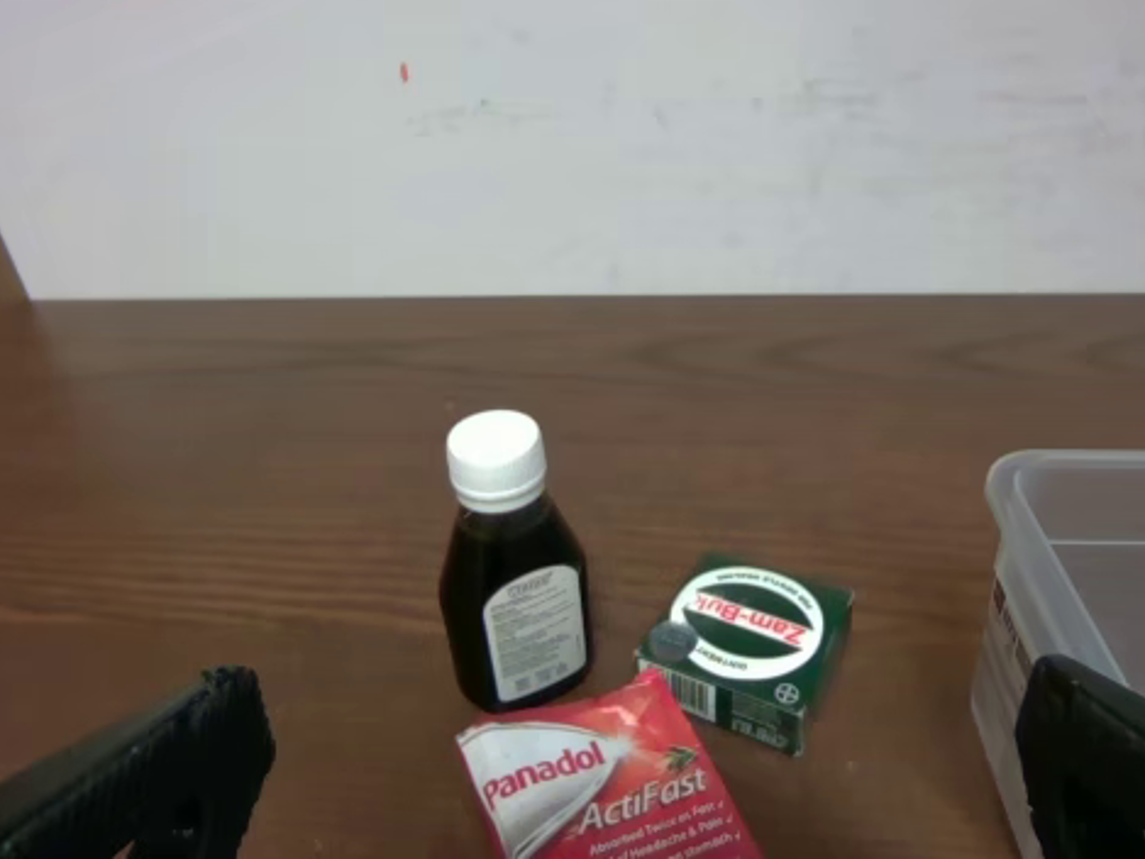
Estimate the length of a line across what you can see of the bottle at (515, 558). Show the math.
True size ≈ 4.7 cm
Edges: (443, 565), (582, 553)
Size in the image = √((582 - 443)² + (565 - 553)²) = 140 px
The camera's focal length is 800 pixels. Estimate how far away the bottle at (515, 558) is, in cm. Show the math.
Depth = focal length · true size / size in the image = 800 · 4.7 / 140 = 26.9 cm
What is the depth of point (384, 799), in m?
0.263
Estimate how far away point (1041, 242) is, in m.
0.570
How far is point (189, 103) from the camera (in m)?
0.565
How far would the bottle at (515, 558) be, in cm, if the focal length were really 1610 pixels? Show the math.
Depth = focal length · true size / size in the image = 1610 · 4.7 / 140 = 54.0 cm
